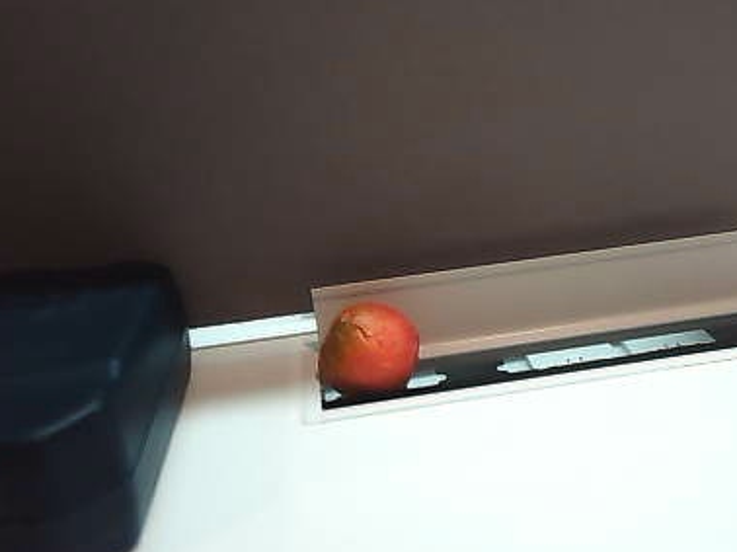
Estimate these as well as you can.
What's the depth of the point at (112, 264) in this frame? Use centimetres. Close to 69.8 centimetres.
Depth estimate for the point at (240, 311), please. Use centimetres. The point at (240, 311) sits about 72.3 centimetres away.
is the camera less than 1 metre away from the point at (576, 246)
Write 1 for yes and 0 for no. 1
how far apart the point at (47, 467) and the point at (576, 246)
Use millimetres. The distance is about 440 millimetres.
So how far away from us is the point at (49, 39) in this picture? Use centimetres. It's roughly 64.2 centimetres from the lens.
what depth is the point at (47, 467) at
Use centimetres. It's about 44.7 centimetres away.
